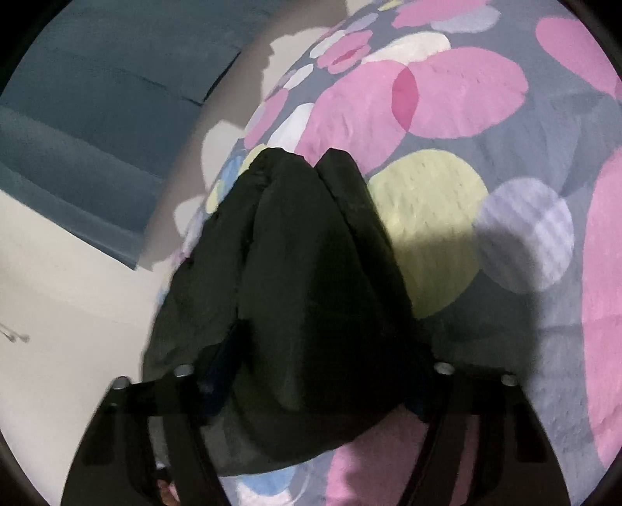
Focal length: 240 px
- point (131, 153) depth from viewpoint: 46 cm
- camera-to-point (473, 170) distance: 10 cm
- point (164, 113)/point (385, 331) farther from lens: point (164, 113)
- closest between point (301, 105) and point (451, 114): point (451, 114)
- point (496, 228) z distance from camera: 8 cm
